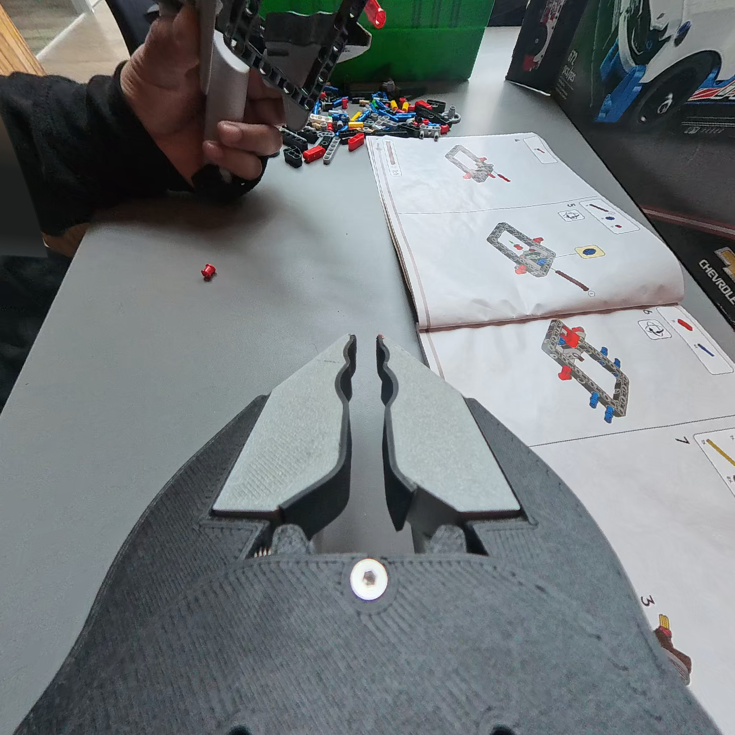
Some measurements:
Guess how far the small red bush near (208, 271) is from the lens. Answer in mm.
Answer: 225 mm
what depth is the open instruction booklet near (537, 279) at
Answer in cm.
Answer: 22.3 cm
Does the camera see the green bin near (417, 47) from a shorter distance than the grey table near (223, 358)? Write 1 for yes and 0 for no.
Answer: 0
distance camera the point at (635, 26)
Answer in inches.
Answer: 11.2 in
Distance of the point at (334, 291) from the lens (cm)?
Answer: 22.7 cm
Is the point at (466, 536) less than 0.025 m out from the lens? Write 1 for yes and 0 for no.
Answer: 0
